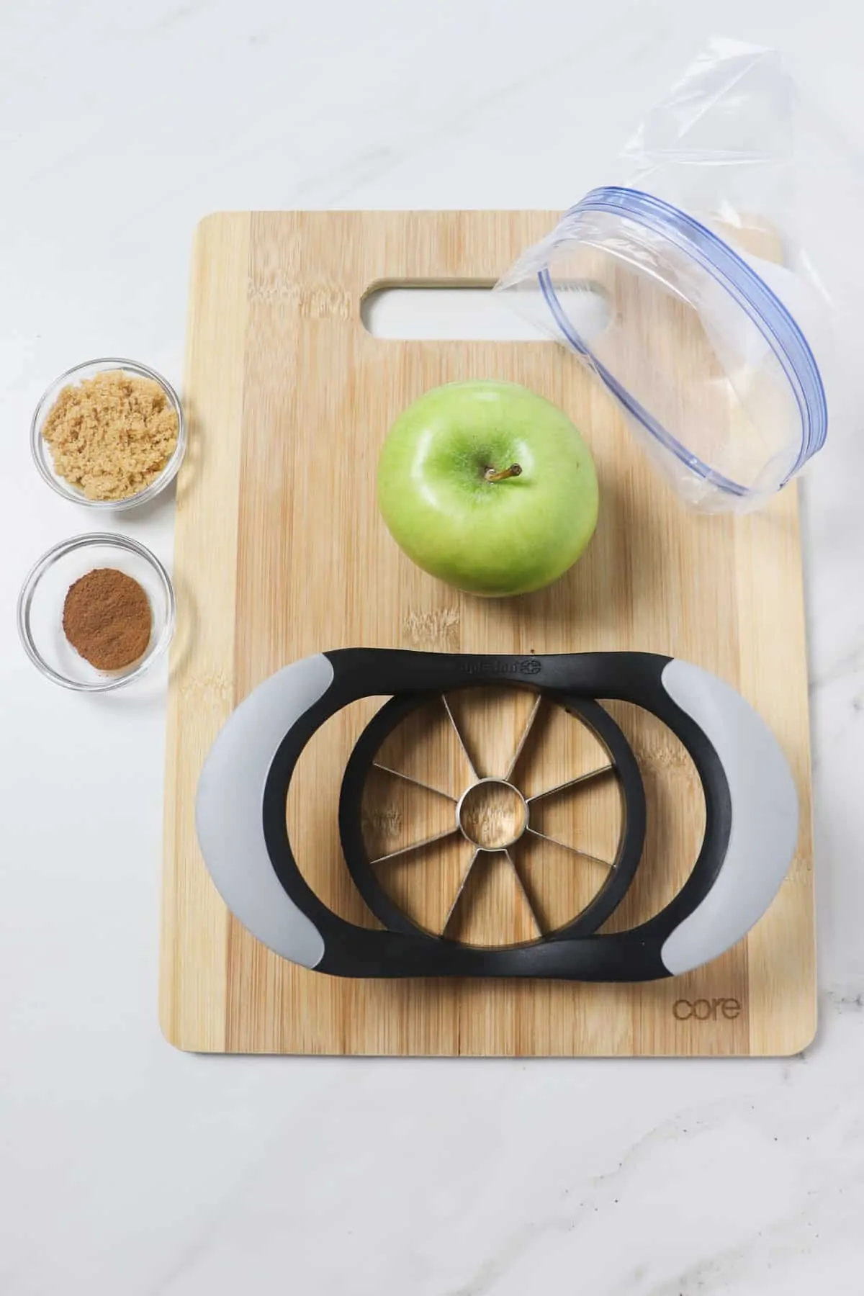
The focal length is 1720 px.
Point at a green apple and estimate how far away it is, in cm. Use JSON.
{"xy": [487, 487], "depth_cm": 54.8}
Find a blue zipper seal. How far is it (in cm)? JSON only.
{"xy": [740, 291], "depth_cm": 56.0}
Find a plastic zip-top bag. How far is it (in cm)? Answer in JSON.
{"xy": [703, 283], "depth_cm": 60.3}
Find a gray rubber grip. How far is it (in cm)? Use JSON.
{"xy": [243, 809], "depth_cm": 54.4}
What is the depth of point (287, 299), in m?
0.60
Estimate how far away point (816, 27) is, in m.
0.64
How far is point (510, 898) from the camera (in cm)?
58.8
